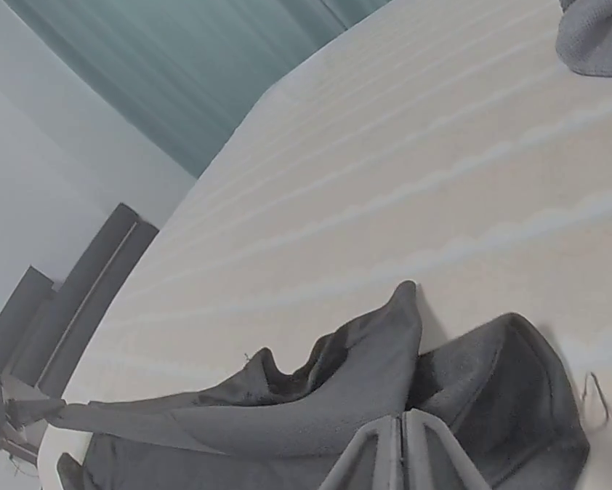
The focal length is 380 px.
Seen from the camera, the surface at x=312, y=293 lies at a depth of 12.1 inches.
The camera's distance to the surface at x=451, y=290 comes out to 7.9 inches.
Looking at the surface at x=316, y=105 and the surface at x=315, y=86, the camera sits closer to the surface at x=316, y=105.
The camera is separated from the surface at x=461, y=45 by 15.7 inches.
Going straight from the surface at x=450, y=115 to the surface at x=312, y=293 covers 7.9 inches.
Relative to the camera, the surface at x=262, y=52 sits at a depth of 66.8 inches.
